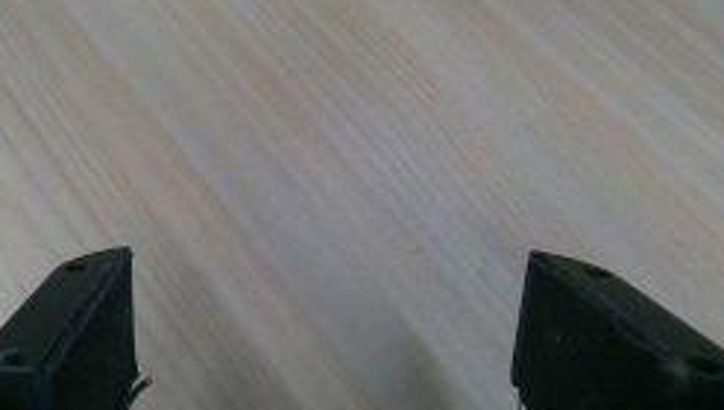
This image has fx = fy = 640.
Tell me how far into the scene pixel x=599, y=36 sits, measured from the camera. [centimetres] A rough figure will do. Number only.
16

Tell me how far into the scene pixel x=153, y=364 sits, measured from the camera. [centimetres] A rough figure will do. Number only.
12

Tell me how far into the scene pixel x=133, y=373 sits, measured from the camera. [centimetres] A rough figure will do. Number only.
11

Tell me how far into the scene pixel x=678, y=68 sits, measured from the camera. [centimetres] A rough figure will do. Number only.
16

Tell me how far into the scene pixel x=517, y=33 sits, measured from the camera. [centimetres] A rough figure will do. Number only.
16

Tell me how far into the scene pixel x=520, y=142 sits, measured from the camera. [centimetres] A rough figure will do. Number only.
15

